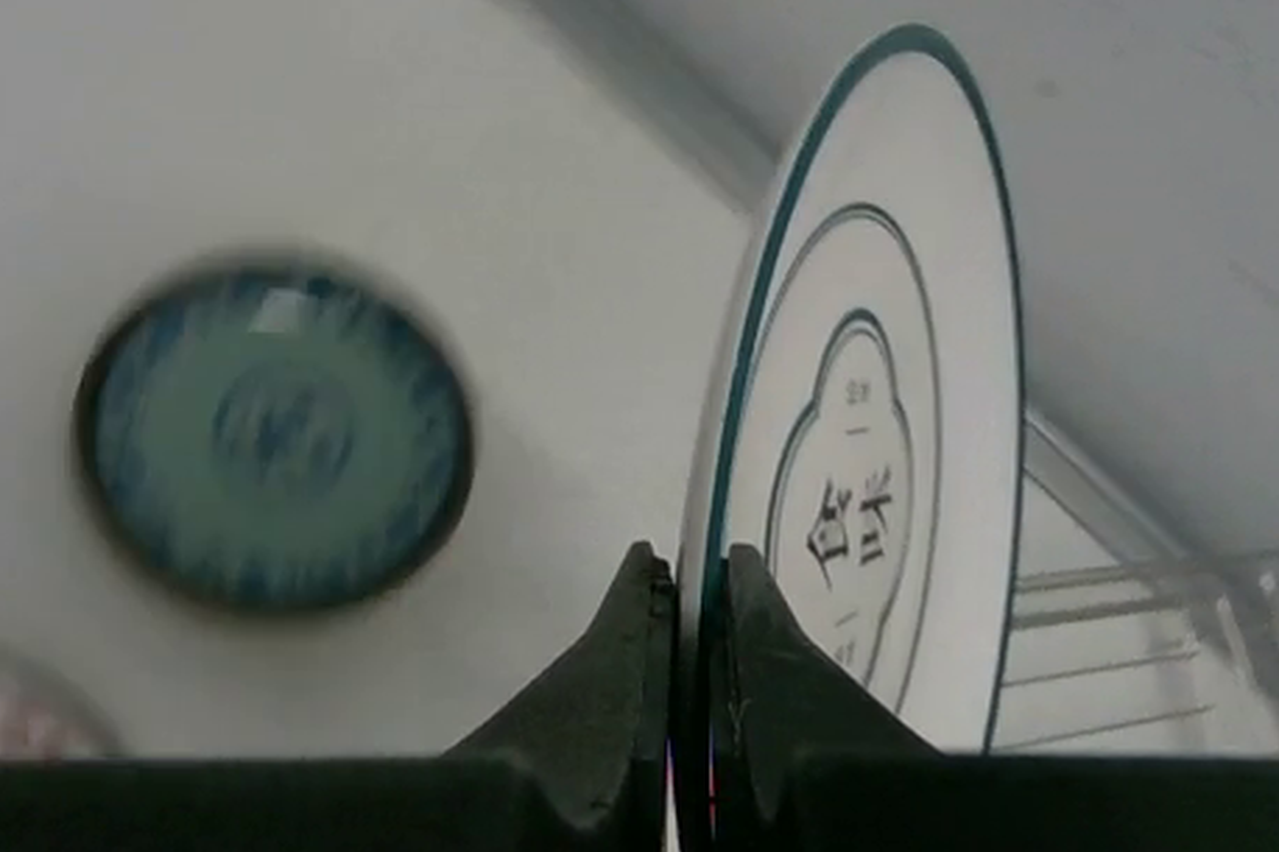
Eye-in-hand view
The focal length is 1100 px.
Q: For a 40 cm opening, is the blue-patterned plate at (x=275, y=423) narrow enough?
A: yes
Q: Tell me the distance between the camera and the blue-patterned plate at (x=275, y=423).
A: 43 cm
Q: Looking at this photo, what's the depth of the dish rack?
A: 67 cm
